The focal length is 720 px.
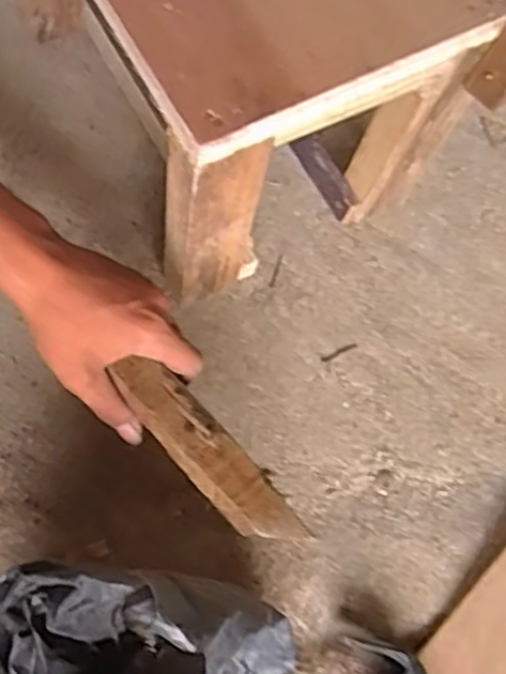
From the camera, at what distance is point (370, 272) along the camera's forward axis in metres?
0.602

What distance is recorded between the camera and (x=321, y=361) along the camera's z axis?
0.568m

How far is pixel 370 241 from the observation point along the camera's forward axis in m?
0.611

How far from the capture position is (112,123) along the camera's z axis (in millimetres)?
615

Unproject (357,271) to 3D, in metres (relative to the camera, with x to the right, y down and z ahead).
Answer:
(0.084, -0.055, 0.601)

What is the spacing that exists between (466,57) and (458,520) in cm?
31.5

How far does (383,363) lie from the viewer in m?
0.575

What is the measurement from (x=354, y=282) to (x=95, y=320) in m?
0.257

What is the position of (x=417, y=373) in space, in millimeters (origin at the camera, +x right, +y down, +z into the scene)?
(125, 28, 576)

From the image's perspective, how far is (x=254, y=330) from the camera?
56.8cm

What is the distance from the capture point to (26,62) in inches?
24.63

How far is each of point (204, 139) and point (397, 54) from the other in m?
0.121

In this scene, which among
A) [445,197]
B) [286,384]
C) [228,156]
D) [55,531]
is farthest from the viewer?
[445,197]

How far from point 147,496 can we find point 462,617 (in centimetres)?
22.8

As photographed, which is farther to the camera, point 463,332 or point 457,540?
point 463,332

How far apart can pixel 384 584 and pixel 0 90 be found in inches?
20.22

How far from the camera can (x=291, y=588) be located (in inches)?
19.84

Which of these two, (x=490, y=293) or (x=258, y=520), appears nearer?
(x=258, y=520)

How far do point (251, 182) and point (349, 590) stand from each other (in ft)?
0.936

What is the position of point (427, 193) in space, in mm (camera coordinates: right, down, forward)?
(147, -124, 633)

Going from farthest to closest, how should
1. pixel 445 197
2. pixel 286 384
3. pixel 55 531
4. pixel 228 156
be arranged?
pixel 445 197, pixel 286 384, pixel 55 531, pixel 228 156

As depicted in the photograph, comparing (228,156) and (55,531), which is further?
(55,531)

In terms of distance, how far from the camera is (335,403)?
557 mm
